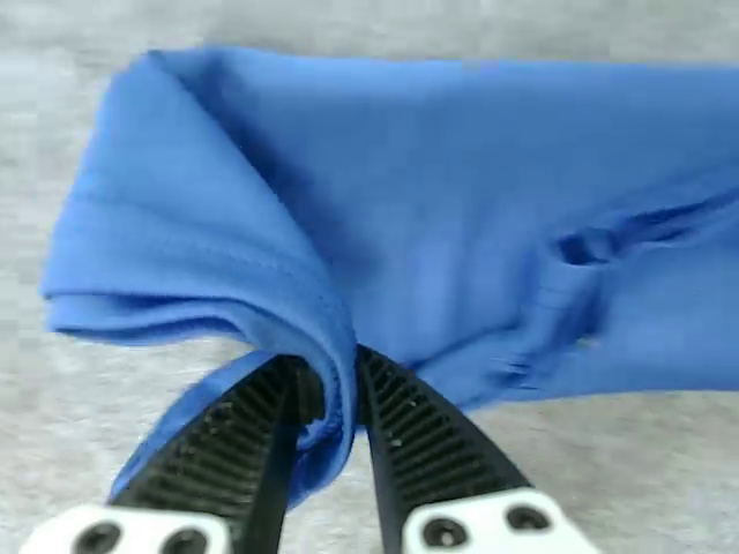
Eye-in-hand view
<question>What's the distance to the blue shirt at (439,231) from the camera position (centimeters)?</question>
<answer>17.5 cm</answer>
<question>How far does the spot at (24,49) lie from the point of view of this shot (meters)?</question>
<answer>0.151 m</answer>
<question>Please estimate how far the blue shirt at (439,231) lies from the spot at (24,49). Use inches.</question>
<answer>5.3 in</answer>
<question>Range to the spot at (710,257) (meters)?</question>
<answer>0.177 m</answer>
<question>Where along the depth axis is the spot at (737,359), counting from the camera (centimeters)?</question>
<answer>19.0 cm</answer>
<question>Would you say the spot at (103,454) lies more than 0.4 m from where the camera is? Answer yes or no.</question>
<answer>no</answer>
